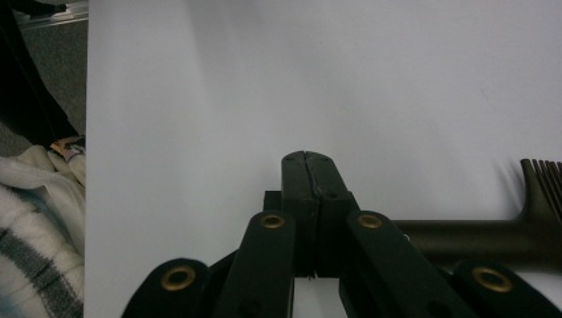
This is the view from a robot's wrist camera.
**Question:** Is the spot at (49,224) nearer the camera than the spot at (88,141), or is it the reverse?
**Answer:** spot at (88,141)

**Question:** Any idea how far the spot at (351,133) is from the spot at (108,235) (cm)? Round it.
**Answer:** 12

**Question:** Distance of the spot at (162,105) from the lens (cm)? Round it.
**Answer:** 15

**Question:** What's the camera depth reading for the spot at (171,126) (cm)? Round it.
**Answer:** 14

**Question:** Depth of the spot at (351,133) from the viewer (cm)? Round it.
**Answer:** 14

**Question:** Range to the spot at (108,235) (cm)? Round it.
**Answer:** 12

**Question:** How much distance lies between the spot at (333,211) and the spot at (49,224), point to point (cm)? Round it.
**Answer:** 18

**Question:** I need the actual distance from the spot at (88,141) to the spot at (171,126), not the on-screen one. Give it in cm. Round it.
**Answer:** 4

